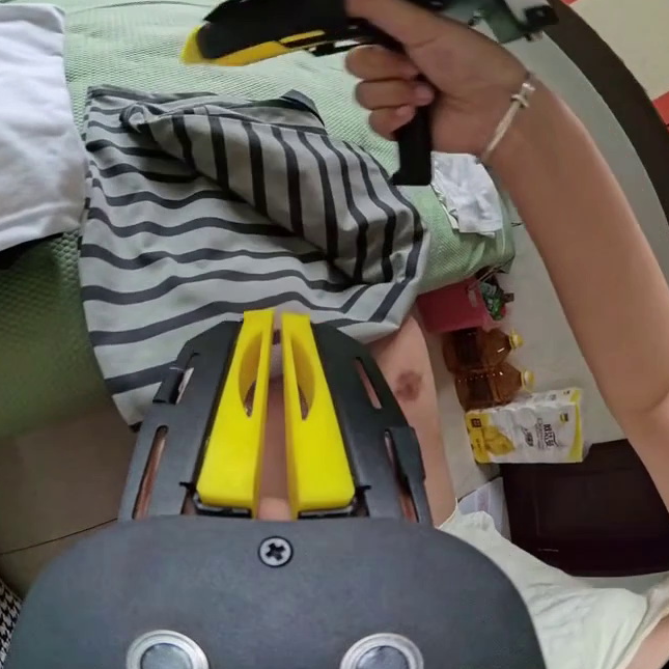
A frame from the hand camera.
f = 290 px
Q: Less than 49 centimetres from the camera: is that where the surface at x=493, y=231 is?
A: no
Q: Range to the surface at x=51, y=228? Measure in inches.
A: It's 5.7 inches away.
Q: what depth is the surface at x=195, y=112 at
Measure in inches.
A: Approximately 9.9 inches.
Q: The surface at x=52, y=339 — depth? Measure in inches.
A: Around 7.6 inches.
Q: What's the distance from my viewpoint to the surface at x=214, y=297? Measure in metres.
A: I'd estimate 0.243 metres.
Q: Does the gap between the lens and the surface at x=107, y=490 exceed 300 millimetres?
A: yes
